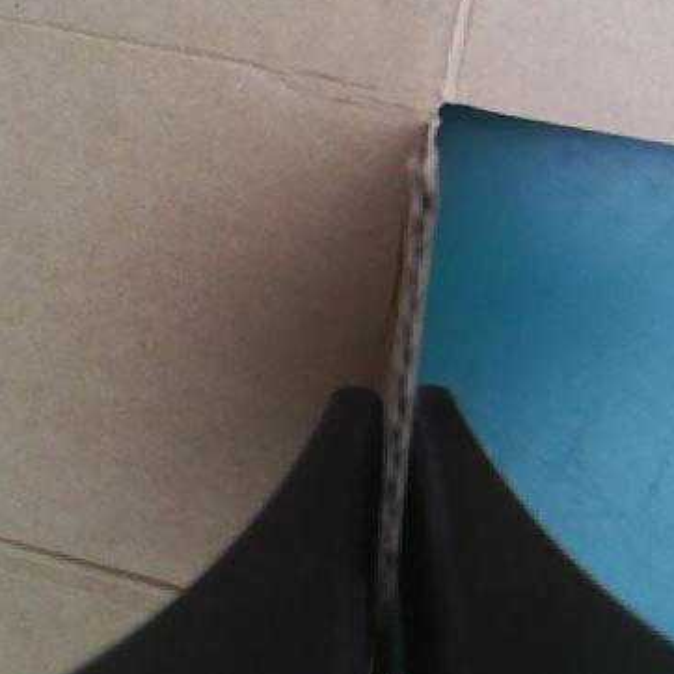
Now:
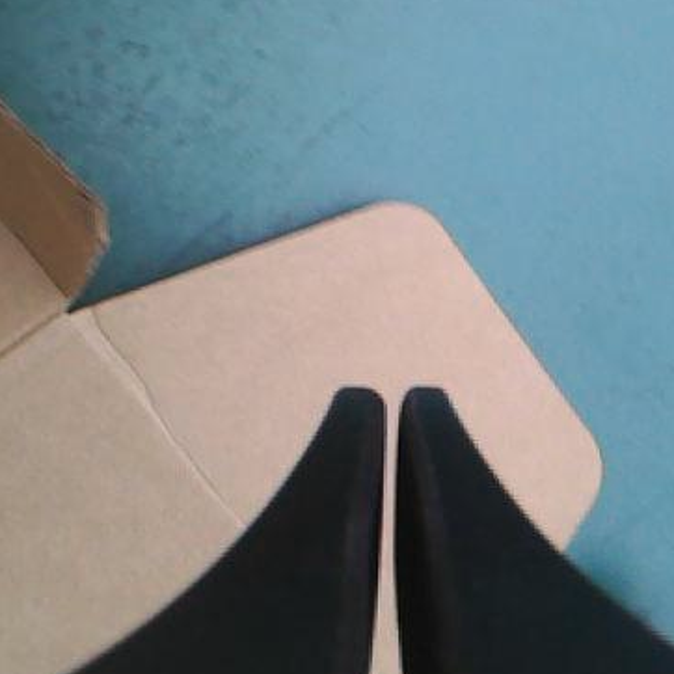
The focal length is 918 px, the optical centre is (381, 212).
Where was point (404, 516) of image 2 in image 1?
on the gripper
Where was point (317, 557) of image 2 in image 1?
on the gripper
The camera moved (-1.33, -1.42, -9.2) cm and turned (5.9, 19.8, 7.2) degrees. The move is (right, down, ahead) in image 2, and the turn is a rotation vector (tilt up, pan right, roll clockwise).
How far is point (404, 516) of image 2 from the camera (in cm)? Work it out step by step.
Same point in image 1: it moves with the camera, so can't triangulate
Estimated depth ≈ 9.8 cm
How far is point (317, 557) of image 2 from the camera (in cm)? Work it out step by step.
Same point in image 1: it moves with the camera, so can't triangulate
Estimated depth ≈ 7.9 cm
